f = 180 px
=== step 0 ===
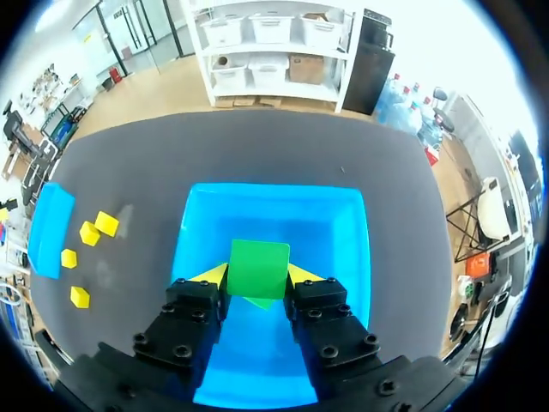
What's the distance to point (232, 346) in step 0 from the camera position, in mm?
158

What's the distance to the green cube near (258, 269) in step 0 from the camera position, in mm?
101

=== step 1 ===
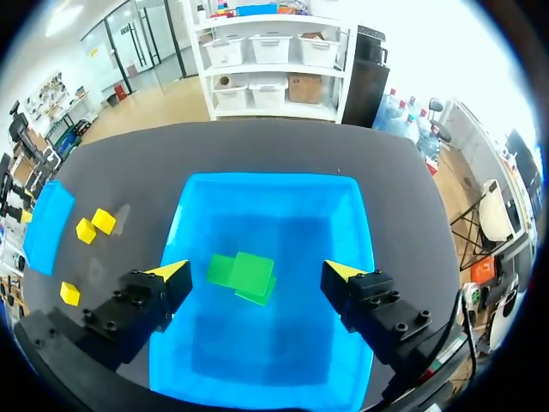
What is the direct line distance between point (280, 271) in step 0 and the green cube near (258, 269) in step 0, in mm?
13

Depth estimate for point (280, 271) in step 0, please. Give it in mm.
100

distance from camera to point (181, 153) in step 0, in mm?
286

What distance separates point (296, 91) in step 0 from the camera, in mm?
1214

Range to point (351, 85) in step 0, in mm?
1096

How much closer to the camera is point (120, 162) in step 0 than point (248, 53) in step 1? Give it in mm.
767

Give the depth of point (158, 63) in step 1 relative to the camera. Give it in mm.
2146

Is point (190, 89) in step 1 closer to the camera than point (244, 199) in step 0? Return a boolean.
False

